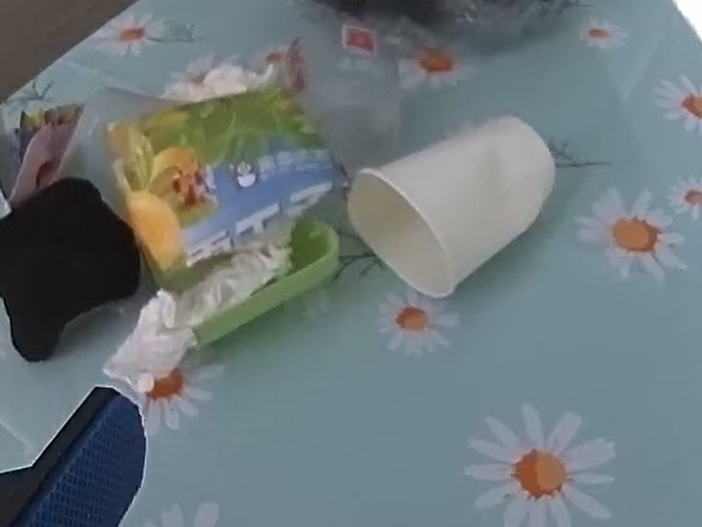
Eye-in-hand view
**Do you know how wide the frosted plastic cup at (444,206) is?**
About 6.2 cm, judging by the image.

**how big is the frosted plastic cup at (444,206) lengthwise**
Somewhere around 10.3 cm.

